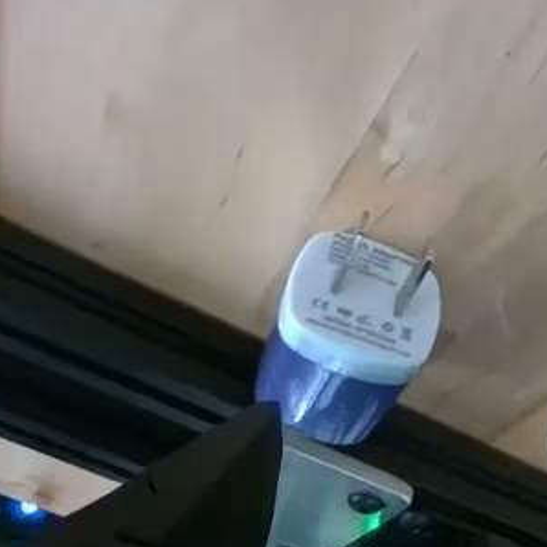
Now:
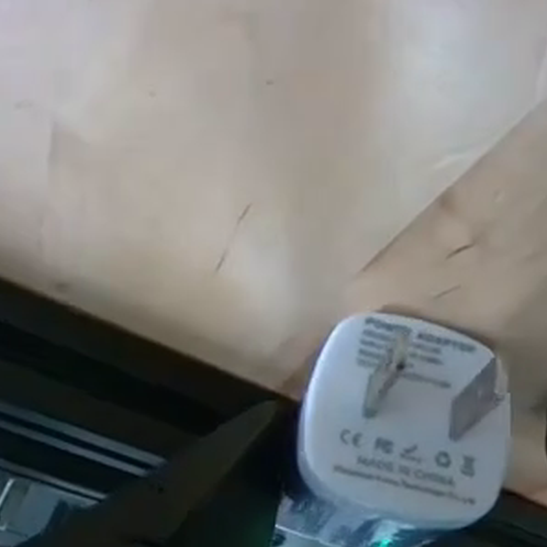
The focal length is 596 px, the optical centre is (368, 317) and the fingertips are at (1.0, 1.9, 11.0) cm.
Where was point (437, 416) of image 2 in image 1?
[385, 300]
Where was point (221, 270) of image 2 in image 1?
[222, 213]
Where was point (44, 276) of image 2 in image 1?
[85, 236]
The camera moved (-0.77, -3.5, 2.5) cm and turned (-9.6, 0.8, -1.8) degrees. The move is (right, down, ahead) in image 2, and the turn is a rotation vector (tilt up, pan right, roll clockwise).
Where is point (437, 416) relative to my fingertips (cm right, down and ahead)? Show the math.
In image 1: (385, 300)
Lens distortion: small
With the camera's turn undone = (385, 300) rotated by (9.6, -0.8, 1.8) degrees = (379, 199)
Parallax in y = 199 - 416 = -217 px
Pixels from centre = 199 - 317 = -118 px
Depth = (focal length * move down - pixels from centre * move ahead) / parallax = (596 * (-3.5) - (-118) * 2.5) / (-217) = (-2086 - (-295)) / (-217) = -1791 / (-217) = 8.3 cm
Right of the camera = (x - centre x) * depth / focal length = (437 - 368) * 8.3 / 596 = 1.0 cm
Down from the camera = (y - centre y) * depth / focal length = (416 - 317) * 8.3 / 596 = 1.4 cm
From the fingertips = (right, down, depth) - fingertips = (1.0, 1.4, 8.3) - (1.0, 1.9, 11.0) = (0.0, -0.5, -2.7) cm
Would closing now pinch that exact spot? maybe
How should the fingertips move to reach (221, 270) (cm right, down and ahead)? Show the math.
In image 1: (222, 213)
Lens distortion: small
With the camera's turn undone = (222, 213) rotated by (9.6, -0.8, 1.8) degrees = (211, 100)
Parallax in y = 100 - 270 = -170 px
Pixels from centre = 100 - 317 = -217 px
Depth = (focal length * move down - pixels from centre * move ahead) / parallax = (596 * (-3.5) - (-217) * 2.5) / (-170) = (-2086 - (-542.5)) / (-170) = -1543.5 / (-170) = 9.1 cm
Right of the camera = (x - centre x) * depth / focal length = (221 - 368) * 9.1 / 596 = -2.2 cm
Down from the camera = (y - centre y) * depth / focal length = (270 - 317) * 9.1 / 596 = -0.7 cm
From the fingertips = (right, down, depth) - fingertips = (-2.2, -0.7, 9.1) - (1.0, 1.9, 11.0) = (-3.2, -2.6, -1.9) cm
Would closing now pinch that exact spot? no
